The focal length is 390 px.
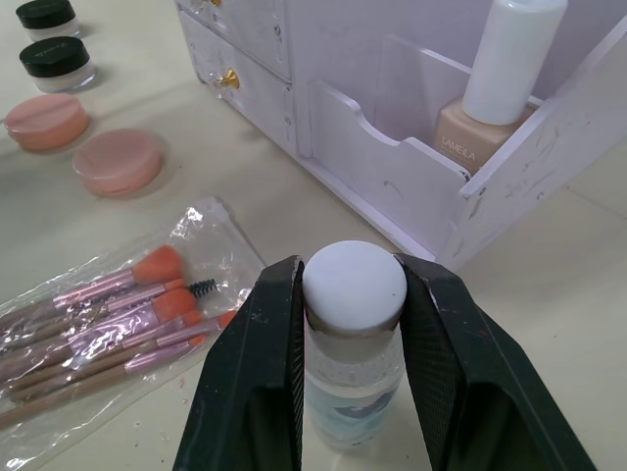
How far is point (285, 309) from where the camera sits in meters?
0.072

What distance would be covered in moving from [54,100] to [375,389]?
33.3 cm

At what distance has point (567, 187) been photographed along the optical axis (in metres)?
0.241

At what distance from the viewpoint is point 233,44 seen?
0.242m

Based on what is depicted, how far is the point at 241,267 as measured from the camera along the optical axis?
21.1 cm

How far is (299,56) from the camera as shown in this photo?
0.636ft

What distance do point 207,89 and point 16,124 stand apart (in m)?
0.145

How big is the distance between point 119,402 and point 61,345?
4.4 cm

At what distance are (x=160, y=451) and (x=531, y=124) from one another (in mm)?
196

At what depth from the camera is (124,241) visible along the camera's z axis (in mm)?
226

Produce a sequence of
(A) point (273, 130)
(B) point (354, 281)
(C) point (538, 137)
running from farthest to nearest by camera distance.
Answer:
(A) point (273, 130), (C) point (538, 137), (B) point (354, 281)

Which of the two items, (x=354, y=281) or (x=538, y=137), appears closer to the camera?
(x=354, y=281)

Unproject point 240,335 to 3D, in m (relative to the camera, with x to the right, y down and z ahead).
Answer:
(-0.013, 0.018, 0.067)

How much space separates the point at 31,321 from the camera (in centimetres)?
19.4

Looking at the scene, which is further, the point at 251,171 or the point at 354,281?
the point at 251,171

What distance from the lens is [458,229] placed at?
0.541 feet

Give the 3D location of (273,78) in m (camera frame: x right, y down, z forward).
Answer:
(-0.024, -0.088, 0.222)
